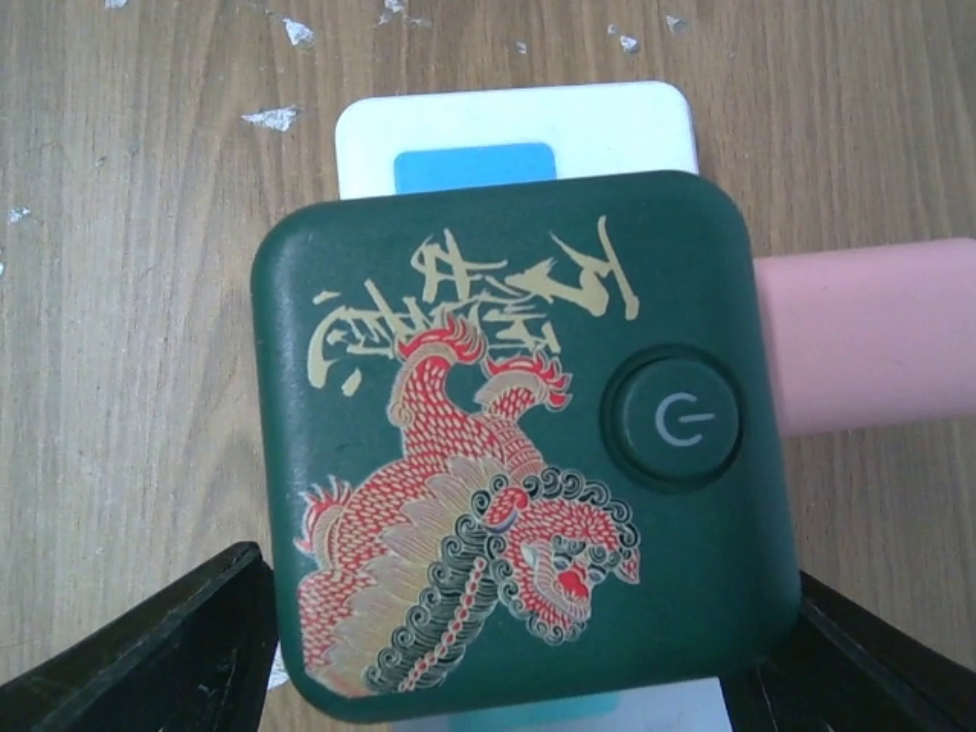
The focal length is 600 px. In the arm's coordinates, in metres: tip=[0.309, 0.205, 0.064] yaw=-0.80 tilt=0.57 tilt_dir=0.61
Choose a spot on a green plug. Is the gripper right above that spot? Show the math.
Green plug: at (517, 458)
Going straight down, the gripper lands at: (493, 573)
Offset right in the picture ≈ -0.002 m
Offset up in the picture ≈ 0.020 m
Picture right, in the arm's axes = (cos(yaw), sin(yaw)) = (cos(-0.80), sin(-0.80)) = (0.697, -0.717)
Picture up, in the arm's axes = (-sin(yaw), cos(yaw)) = (0.717, 0.697)
Move = offset right * picture right + offset up * picture up = -0.002 * (0.697, -0.717) + 0.020 * (0.717, 0.697) = (0.013, 0.015) m
New position = tip + move = (0.309, 0.205) + (0.013, 0.015) = (0.322, 0.220) m
Distance to move = sqrt(0.013^2 + 0.015^2) = 0.01985 m
Lined up (within 0.02 m)? 0.01985 < 0.02, so yes
